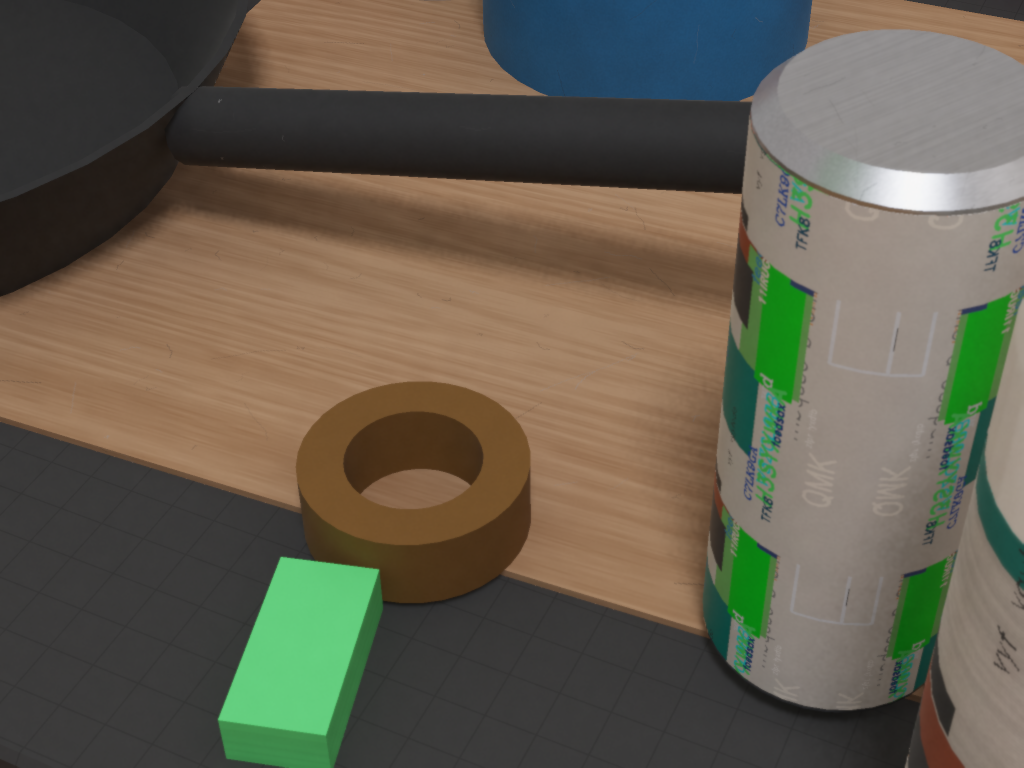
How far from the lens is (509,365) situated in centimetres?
42.4

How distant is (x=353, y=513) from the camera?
14.09 inches

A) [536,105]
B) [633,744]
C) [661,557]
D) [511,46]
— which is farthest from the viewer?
[511,46]

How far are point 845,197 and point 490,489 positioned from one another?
13.3 cm

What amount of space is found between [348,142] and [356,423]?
0.08m

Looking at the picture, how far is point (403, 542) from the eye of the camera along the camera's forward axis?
1.152 feet

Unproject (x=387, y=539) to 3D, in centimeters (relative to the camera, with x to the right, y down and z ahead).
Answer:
(-2.7, 3.4, 35.2)

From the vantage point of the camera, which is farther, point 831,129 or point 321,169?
point 321,169

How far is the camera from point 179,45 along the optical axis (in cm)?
52.7

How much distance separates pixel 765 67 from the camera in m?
0.52

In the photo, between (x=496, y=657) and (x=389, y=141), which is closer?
(x=496, y=657)

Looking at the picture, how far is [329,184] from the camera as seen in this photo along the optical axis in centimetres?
48.7

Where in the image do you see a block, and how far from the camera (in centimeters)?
(302,665), 33.6 centimeters

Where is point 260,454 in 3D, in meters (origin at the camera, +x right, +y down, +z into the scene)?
(-0.062, 0.017, 0.400)

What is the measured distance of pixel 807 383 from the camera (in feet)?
0.92

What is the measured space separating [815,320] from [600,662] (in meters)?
0.11

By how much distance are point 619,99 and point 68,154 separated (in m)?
0.19

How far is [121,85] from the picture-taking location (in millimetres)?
523
